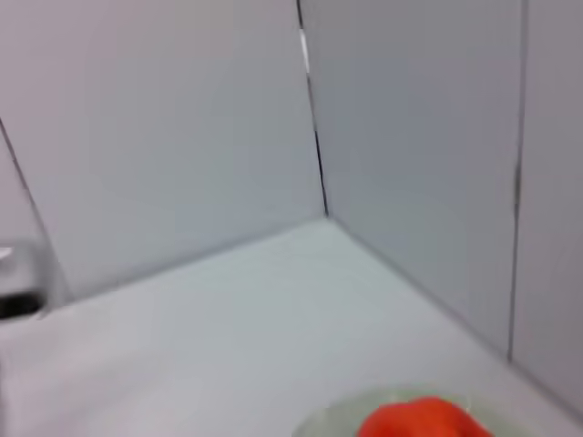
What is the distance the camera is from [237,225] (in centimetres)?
85.6

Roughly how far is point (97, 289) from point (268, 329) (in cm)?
28.6

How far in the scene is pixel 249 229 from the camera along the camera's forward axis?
2.831 feet

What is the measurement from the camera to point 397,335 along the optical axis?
0.612m

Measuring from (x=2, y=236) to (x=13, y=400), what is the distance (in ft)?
0.720

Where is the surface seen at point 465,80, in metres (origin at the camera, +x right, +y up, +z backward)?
(0.151, 0.126, -0.501)

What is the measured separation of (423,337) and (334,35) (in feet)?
1.255

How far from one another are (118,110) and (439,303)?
46.9cm

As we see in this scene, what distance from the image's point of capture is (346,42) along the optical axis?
26.61 inches

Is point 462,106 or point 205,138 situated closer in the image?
point 462,106

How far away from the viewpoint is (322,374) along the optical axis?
1.890ft

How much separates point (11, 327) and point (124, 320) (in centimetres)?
15.5

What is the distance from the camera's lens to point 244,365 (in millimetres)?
604

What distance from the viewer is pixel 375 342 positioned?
607 mm

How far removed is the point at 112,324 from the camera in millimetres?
701

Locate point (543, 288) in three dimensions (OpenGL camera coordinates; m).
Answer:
(0.218, -0.061, -0.494)

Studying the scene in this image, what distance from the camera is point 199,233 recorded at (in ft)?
2.739

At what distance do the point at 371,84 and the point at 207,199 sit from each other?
0.304 m

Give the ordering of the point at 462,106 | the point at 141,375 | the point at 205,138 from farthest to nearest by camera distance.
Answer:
the point at 205,138, the point at 141,375, the point at 462,106

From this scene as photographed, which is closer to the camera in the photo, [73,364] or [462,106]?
[462,106]

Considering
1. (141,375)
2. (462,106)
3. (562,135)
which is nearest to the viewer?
(562,135)

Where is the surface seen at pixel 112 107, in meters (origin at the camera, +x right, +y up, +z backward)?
(-0.237, 0.144, -0.712)

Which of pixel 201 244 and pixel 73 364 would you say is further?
pixel 201 244
